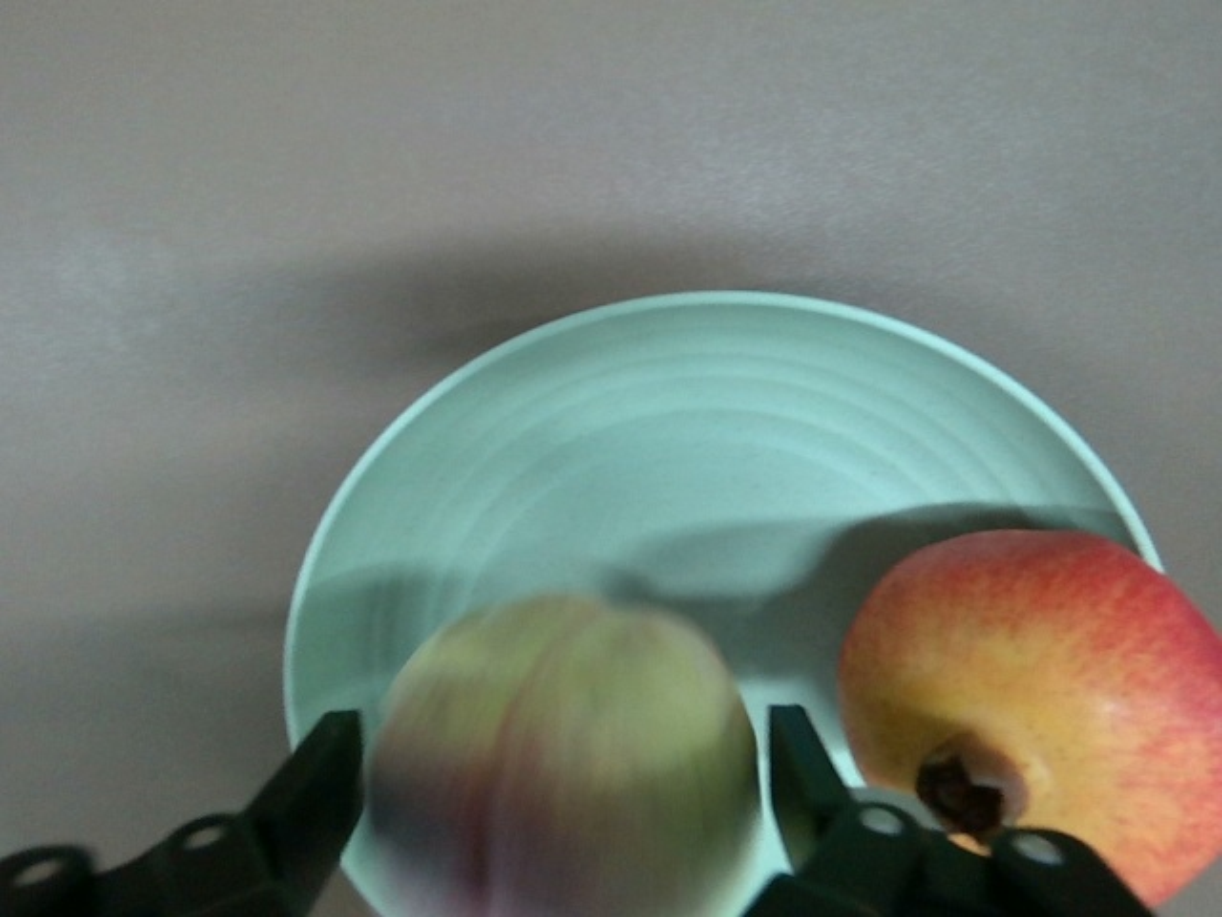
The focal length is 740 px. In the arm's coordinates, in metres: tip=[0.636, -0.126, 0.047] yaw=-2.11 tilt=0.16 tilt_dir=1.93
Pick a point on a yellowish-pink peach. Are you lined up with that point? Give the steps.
Yellowish-pink peach: pixel (564, 765)
Going straight down, the gripper lands at: (593, 631)
Gap right in the picture ≈ 0.008 m (as if seen from straight overhead; perspective puts the point's pixel left of the landing spot)
Gap up in the picture ≈ 0.024 m (as if seen from straight overhead; perspective puts the point's pixel below the landing spot)
Picture right, in the arm's axes = (cos(yaw), sin(yaw)) = (cos(-2.11), sin(-2.11)) = (-0.513, -0.858)
Picture up, in the arm's axes = (-sin(yaw), cos(yaw)) = (0.858, -0.513)
Move = gap right · picture right + gap up · picture up = 0.008 · (-0.513, -0.858) + 0.024 · (0.858, -0.513) = (0.016, -0.019) m
Target = tip + move = (0.636, -0.126) + (0.016, -0.019) = (0.652, -0.145) m
Distance to move = √(0.016² + (-0.019)²) = 0.025 m
Lined up (within 0.02 m)? 0.025 ≥ 0.02, so no
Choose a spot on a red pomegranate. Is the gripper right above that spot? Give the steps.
Red pomegranate: pixel (1051, 669)
Going straight down, the gripper lands at: (593, 631)
Gap right in the picture ≈ 0.089 m
Gap up in the picture ≈ 0.031 m (as if seen from straight overhead; perspective puts the point's pixel below the landing spot)
Picture right, in the arm's axes = (cos(yaw), sin(yaw)) = (cos(-2.11), sin(-2.11)) = (-0.513, -0.858)
Picture up, in the arm's axes = (-sin(yaw), cos(yaw)) = (0.858, -0.513)
Move = gap right · picture right + gap up · picture up = 0.089 · (-0.513, -0.858) + 0.031 · (0.858, -0.513) = (-0.019, -0.092) m
Target = tip + move = (0.636, -0.126) + (-0.019, -0.092) = (0.617, -0.218) m
Distance to move = √((-0.019)² + (-0.092)²) = 0.094 m
Lined up (within 0.02 m)? 0.094 ≥ 0.02, so no
